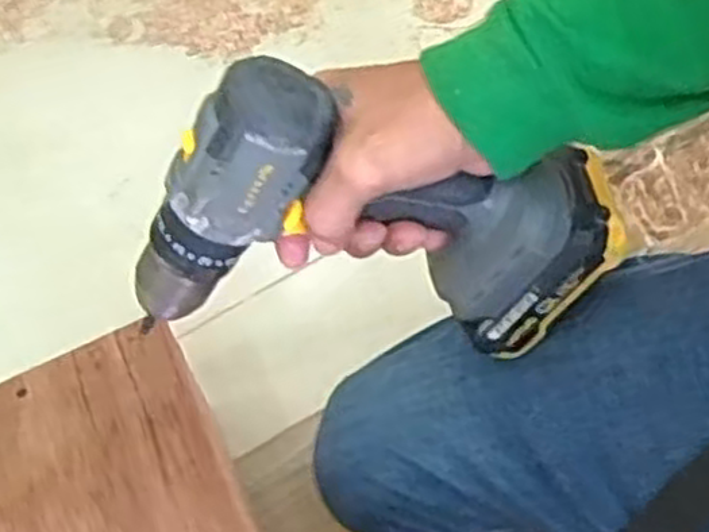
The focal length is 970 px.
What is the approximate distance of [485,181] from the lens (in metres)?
0.482

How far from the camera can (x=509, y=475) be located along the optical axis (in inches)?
21.11

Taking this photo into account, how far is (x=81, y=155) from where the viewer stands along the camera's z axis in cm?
89.9

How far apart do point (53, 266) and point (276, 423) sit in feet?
0.811

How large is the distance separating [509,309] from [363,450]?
0.485 ft

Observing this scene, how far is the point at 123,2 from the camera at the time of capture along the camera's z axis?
3.237 ft

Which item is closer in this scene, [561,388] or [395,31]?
[561,388]

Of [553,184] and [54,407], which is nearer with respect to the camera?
[553,184]

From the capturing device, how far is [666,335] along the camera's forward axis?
1.648 feet

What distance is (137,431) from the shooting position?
565 millimetres

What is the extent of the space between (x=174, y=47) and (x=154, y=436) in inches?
19.68

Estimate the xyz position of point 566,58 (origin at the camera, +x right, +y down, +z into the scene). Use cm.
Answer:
(9.0, -8.8, 41.3)

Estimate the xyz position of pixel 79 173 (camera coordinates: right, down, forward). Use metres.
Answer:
(-0.254, -0.085, 0.892)

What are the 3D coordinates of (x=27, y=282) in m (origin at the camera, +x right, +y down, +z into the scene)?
(-0.279, 0.014, 0.825)

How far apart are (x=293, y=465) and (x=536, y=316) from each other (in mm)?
279

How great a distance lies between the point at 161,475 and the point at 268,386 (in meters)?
0.211

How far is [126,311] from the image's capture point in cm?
80.8

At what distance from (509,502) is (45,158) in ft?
1.871

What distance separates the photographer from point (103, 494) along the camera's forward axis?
0.558 meters

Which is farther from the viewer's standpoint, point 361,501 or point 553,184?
point 361,501

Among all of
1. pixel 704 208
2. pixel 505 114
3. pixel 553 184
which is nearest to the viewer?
pixel 505 114

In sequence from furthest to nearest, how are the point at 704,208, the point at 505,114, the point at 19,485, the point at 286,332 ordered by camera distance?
the point at 704,208 → the point at 286,332 → the point at 19,485 → the point at 505,114

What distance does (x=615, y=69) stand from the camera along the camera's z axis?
41.4cm
